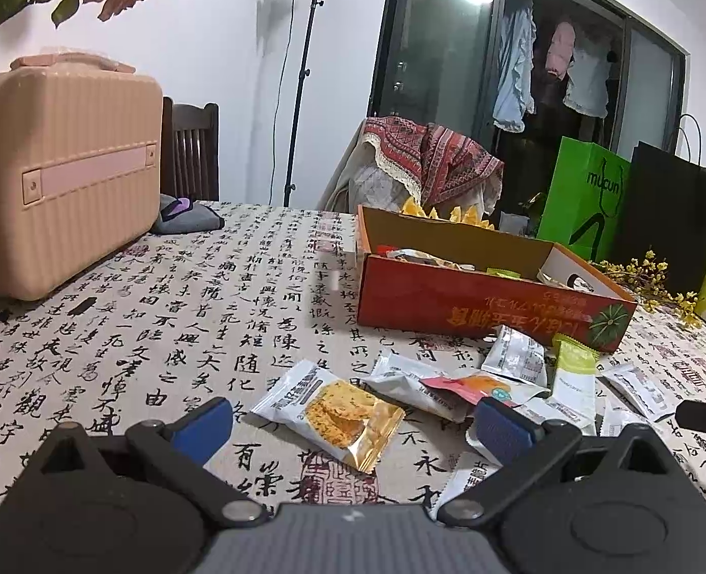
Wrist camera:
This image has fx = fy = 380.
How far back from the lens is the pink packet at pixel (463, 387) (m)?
0.247 m.

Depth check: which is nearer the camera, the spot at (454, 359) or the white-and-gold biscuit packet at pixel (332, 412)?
The white-and-gold biscuit packet at pixel (332, 412).

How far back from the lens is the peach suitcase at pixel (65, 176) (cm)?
28.9 cm.

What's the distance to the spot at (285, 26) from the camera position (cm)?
152.9 cm.

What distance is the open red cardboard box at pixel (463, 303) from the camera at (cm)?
34.7 cm.

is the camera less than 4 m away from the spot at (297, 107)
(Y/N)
Y.

